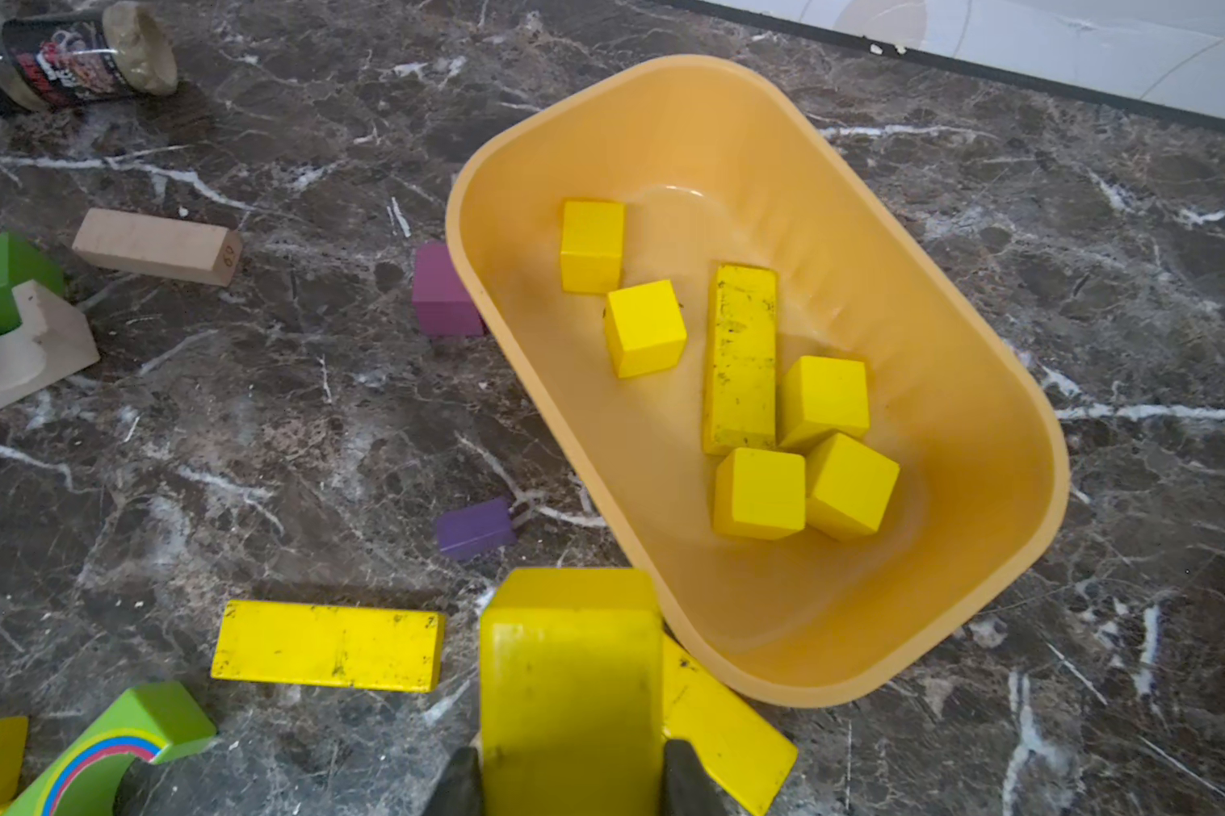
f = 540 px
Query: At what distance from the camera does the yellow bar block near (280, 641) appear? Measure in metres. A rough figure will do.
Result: 0.22m
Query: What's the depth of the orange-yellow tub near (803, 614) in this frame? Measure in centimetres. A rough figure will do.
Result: 24cm
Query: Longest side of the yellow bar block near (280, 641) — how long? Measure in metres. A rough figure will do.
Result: 0.09m
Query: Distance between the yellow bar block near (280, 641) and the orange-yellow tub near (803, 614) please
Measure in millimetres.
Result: 222mm
